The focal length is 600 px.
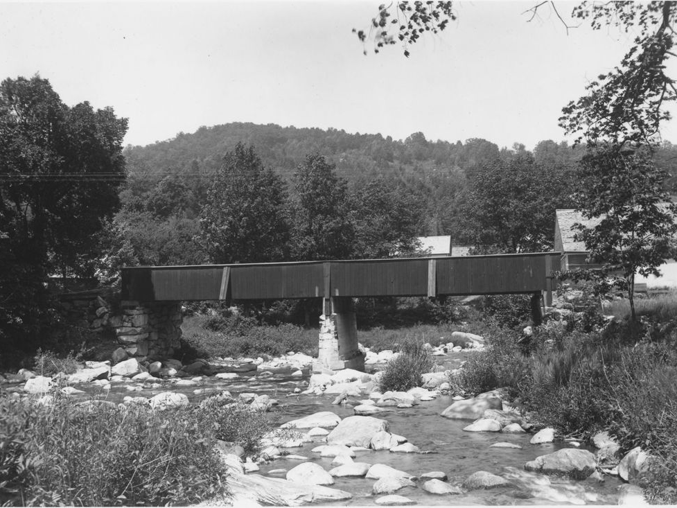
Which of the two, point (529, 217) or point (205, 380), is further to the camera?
point (529, 217)

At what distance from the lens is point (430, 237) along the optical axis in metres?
48.9

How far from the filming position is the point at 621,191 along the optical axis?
10.8 meters

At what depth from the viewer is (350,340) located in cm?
1992

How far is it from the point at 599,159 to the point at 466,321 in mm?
24203

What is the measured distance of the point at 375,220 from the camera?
37777 millimetres

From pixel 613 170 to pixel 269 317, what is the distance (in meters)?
24.5

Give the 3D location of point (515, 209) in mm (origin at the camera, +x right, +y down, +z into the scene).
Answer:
(10763, -2691, 36263)

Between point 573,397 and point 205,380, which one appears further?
point 205,380

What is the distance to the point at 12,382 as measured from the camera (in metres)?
15.3

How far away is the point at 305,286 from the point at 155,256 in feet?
60.1

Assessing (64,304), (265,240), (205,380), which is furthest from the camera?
(265,240)

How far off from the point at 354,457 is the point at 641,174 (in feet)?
23.9

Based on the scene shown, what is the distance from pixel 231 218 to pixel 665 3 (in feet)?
86.6

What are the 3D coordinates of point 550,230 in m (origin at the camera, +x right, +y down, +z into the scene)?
(13.31, -1.48, 37.51)

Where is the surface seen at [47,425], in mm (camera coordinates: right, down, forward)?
(-2012, 1183, 4136)

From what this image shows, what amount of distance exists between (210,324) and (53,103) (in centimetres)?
1371

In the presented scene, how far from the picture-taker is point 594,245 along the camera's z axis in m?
11.4

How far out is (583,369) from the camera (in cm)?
897

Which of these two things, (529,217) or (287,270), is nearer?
(287,270)

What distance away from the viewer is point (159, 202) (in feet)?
171

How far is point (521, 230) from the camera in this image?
120ft

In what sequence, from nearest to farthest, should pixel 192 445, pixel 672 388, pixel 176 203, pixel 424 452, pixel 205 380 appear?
pixel 192 445
pixel 672 388
pixel 424 452
pixel 205 380
pixel 176 203
